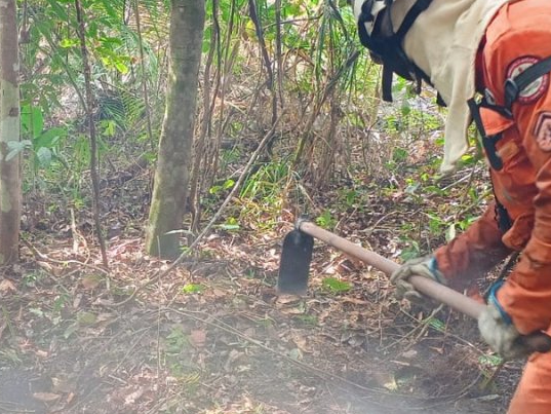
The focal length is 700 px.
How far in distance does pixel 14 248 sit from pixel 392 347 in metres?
2.73

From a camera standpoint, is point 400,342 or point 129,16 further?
point 129,16

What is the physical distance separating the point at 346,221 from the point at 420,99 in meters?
3.07

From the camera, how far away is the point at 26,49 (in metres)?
5.92

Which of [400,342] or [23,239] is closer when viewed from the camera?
[400,342]

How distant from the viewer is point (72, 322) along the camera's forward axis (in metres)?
4.37

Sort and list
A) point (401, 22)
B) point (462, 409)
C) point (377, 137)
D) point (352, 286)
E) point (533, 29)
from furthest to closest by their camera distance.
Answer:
point (377, 137), point (352, 286), point (462, 409), point (401, 22), point (533, 29)

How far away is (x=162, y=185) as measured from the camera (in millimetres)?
5030

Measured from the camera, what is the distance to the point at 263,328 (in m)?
4.29

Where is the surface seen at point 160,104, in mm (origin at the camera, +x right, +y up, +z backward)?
(-1216, 1067, -7338)

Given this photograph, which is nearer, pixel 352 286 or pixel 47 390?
pixel 47 390

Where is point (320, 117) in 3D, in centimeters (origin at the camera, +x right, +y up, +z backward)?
(37, 76, -620)

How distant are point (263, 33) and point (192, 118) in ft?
3.10

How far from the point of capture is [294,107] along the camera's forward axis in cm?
626

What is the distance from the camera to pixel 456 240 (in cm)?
277

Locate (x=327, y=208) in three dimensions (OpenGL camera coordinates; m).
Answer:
(0.42, -0.02, -5.92)

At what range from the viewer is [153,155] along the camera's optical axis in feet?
21.3

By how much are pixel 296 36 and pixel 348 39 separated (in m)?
0.58

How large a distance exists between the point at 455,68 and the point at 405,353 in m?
2.38

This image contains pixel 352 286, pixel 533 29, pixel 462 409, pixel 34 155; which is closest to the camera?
pixel 533 29

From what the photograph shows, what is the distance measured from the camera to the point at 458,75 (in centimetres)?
214

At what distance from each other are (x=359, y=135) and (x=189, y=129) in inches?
81.4

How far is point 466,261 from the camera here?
276cm
